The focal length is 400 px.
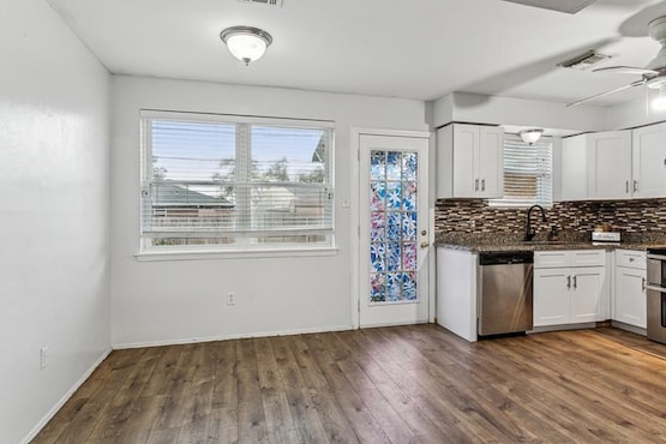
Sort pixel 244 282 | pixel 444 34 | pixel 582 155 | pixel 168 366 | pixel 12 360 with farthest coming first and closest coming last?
pixel 582 155 → pixel 244 282 → pixel 168 366 → pixel 444 34 → pixel 12 360

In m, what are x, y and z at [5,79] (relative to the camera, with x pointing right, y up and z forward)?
(-1.62, 0.70, 1.94)

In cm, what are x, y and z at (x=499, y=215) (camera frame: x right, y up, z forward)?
(203, 8, 481)

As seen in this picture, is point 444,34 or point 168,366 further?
point 168,366

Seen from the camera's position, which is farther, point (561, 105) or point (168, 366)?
point (561, 105)

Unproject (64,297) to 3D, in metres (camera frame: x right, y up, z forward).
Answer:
(-1.79, -0.50, 2.65)

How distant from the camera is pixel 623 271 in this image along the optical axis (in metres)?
4.27

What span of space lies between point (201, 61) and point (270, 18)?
1.04m

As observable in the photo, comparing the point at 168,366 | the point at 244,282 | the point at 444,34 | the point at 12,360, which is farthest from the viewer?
the point at 244,282

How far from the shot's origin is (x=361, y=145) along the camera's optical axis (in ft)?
14.2

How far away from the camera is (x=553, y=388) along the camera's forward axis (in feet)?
9.46

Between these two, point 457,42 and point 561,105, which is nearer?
point 457,42

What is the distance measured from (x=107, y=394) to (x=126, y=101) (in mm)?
2525

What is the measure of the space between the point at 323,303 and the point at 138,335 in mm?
1810

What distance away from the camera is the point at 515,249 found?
4.04m

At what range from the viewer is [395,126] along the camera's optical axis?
174 inches

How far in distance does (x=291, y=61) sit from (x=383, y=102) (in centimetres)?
142

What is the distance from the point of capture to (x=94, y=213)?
3227 millimetres

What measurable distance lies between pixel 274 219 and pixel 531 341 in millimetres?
2869

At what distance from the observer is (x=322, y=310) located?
4.24 metres

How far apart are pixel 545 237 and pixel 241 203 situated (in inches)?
148

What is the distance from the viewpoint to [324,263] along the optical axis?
4241mm

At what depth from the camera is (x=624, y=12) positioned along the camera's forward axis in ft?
8.00
